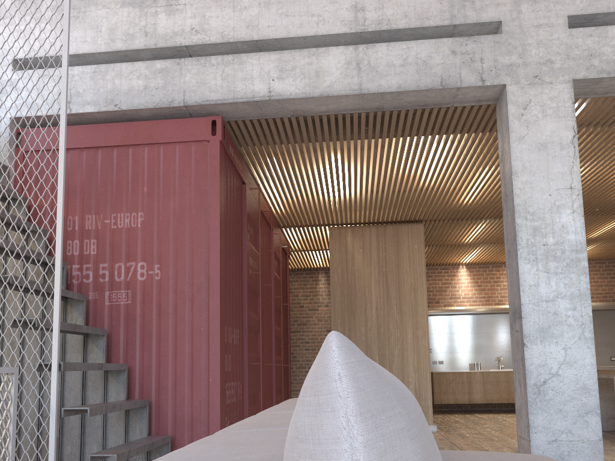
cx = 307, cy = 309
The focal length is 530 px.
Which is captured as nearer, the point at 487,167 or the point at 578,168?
the point at 578,168

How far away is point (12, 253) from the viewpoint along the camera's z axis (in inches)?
160

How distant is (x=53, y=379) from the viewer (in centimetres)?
337

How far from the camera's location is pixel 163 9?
4694 millimetres

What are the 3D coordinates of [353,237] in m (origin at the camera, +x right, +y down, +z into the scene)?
(0.72, -1.14, 8.27)

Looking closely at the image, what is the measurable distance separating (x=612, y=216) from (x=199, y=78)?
22.7 feet

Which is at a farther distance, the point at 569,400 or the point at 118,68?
the point at 118,68

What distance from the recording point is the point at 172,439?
4.38 metres

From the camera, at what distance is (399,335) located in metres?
8.04

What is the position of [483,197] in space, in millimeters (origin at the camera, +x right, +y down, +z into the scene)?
(2443, -1567, 7325)

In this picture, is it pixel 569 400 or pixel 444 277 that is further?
pixel 444 277

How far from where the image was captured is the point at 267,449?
1.03m

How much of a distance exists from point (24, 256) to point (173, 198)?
1.28m

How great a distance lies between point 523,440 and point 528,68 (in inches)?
119

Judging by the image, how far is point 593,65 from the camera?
14.0 feet

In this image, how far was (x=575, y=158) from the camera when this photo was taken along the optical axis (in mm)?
4206

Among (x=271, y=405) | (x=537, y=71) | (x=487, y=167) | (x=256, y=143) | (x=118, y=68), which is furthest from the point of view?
(x=271, y=405)

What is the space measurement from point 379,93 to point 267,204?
3.17m

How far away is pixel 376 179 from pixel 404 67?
106 inches

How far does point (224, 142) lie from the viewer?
469 centimetres

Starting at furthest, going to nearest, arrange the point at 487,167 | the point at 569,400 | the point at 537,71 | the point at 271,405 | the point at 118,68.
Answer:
the point at 271,405 → the point at 487,167 → the point at 118,68 → the point at 537,71 → the point at 569,400

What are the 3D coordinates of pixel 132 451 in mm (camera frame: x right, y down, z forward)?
(-1174, 952, 3532)

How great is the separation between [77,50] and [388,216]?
478 cm
